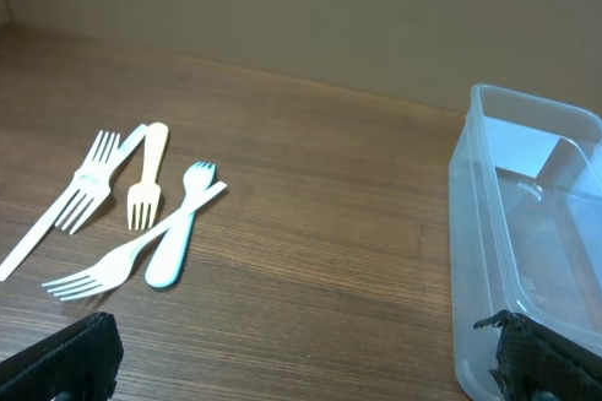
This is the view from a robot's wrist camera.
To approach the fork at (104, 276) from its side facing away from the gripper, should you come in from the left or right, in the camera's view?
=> Left.
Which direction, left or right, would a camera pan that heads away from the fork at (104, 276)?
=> Right.
